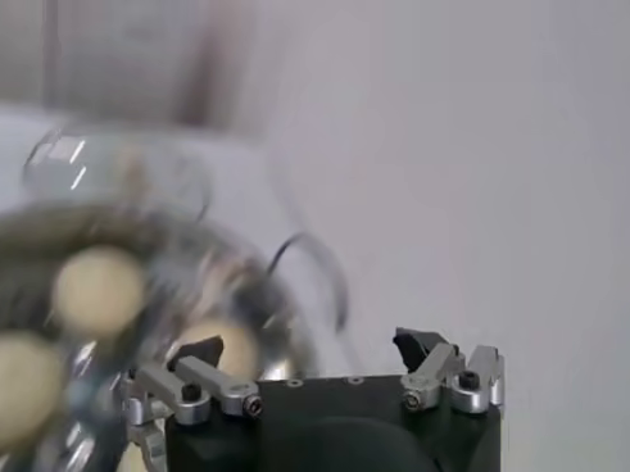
The distance from the spot at column 171, row 96 to the baozi seen at column 98, row 289 is 88.2 cm.
As for the spot at column 41, row 182 and the spot at column 230, row 312, the farther away is the spot at column 41, row 182.
Measured from the camera, the baozi seen at column 98, row 289 is 35.2 cm away.
By my estimate, the spot at column 171, row 96 is 110.5 cm from the camera.
